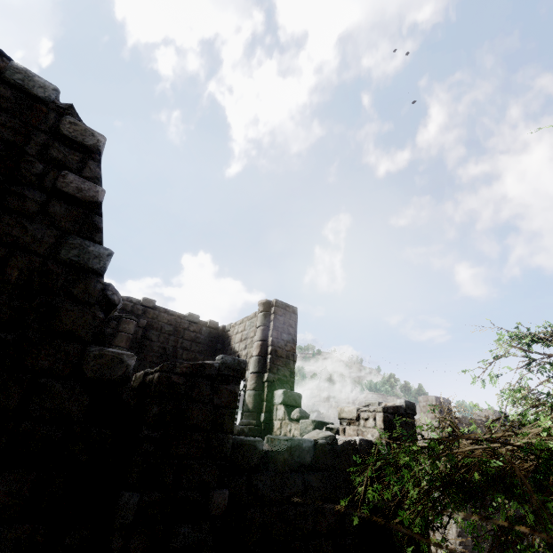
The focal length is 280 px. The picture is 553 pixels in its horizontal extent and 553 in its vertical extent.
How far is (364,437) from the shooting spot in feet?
20.4

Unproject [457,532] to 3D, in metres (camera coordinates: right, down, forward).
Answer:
(9.20, 13.03, 14.30)

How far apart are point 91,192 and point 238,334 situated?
33.9 feet

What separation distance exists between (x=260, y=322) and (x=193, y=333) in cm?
466

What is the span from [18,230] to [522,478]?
549 centimetres

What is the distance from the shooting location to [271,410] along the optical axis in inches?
389

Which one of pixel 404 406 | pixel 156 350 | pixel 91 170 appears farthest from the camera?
pixel 156 350

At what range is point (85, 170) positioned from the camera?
15.0 feet

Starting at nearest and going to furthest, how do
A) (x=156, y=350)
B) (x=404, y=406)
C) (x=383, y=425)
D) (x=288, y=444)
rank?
(x=288, y=444) → (x=383, y=425) → (x=404, y=406) → (x=156, y=350)

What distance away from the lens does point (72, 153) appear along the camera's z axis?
14.9 feet

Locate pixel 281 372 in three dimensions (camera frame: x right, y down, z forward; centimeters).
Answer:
(18, 366, 1080)

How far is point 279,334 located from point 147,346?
6274mm

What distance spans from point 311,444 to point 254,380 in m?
5.37

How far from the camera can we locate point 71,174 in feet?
14.3

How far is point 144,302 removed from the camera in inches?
529

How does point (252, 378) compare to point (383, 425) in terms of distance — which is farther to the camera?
point (252, 378)

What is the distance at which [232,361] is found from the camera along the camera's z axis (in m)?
4.57

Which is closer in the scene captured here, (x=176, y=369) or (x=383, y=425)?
(x=176, y=369)

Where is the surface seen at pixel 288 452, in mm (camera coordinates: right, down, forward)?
(212, 3147, 5027)

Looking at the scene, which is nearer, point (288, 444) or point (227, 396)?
point (227, 396)

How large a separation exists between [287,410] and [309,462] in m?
4.39

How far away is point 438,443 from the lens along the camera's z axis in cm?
220

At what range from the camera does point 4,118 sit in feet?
13.5
